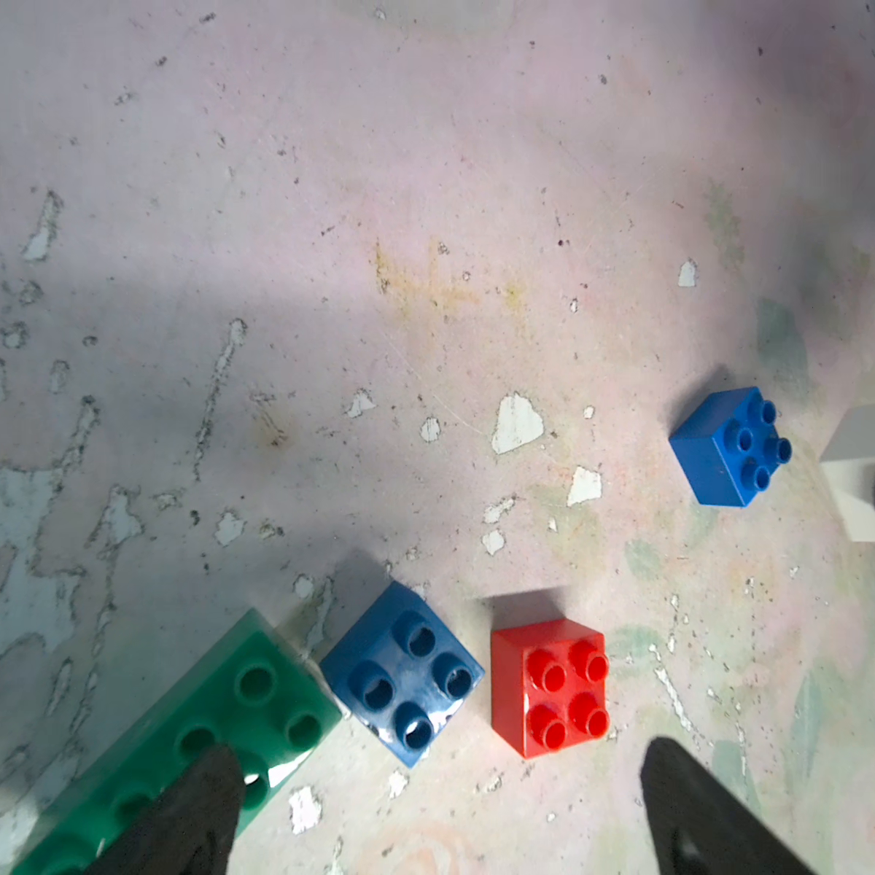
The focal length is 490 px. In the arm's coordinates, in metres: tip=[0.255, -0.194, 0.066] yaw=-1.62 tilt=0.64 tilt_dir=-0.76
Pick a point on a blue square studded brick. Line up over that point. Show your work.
Blue square studded brick: pixel (399, 669)
Spot straight below the gripper: (387, 684)
Error right in the image ~ 0.004 m
Error up in the image ~ 0.002 m
Image right, in the arm's axes = (cos(yaw), sin(yaw)) = (cos(-1.62), sin(-1.62)) = (-0.049, -0.999)
Image up, in the arm's axes = (-sin(yaw), cos(yaw)) = (0.999, -0.049)
Move = error right * image right + error up * image up = 0.004 * (-0.049, -0.999) + 0.002 * (0.999, -0.049) = (0.002, -0.004) m
Goal = tip + move = (0.255, -0.194) + (0.002, -0.004) = (0.257, -0.198) m
Distance to move = sqrt(0.002**2 + (-0.004)**2) = 0.004 m
Lined up to begin with (within 0.02 m)? 0.004 < 0.02, so yes
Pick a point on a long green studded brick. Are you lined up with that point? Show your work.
Long green studded brick: pixel (244, 700)
Spot straight below the gripper: (387, 684)
Error right in the image ~ -0.034 m
Error up in the image ~ 0.004 m
Image right, in the arm's axes = (cos(yaw), sin(yaw)) = (cos(-1.62), sin(-1.62)) = (-0.049, -0.999)
Image up, in the arm's axes = (-sin(yaw), cos(yaw)) = (0.999, -0.049)
Move = error right * image right + error up * image up = -0.034 * (-0.049, -0.999) + 0.004 * (0.999, -0.049) = (0.006, 0.034) m
Goal = tip + move = (0.255, -0.194) + (0.006, 0.034) = (0.261, -0.160) m
Distance to move = sqrt(0.006**2 + 0.034**2) = 0.035 m
Lined up (within 0.02 m)? 0.035 >= 0.02, so no
